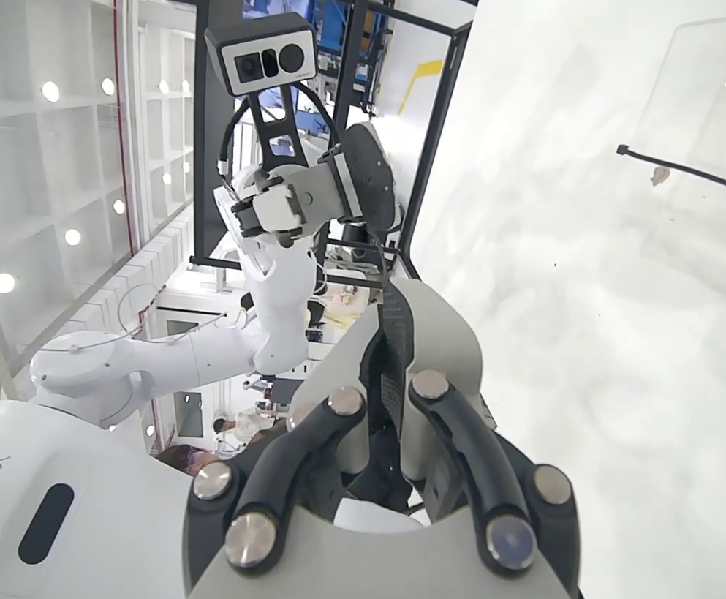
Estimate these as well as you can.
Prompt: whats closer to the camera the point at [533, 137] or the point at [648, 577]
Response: The point at [648, 577] is the nearer one.

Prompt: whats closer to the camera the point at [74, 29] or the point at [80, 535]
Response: The point at [80, 535] is the nearer one.

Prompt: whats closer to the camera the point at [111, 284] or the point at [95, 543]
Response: The point at [95, 543] is the nearer one.

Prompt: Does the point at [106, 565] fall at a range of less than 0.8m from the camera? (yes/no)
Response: Yes.

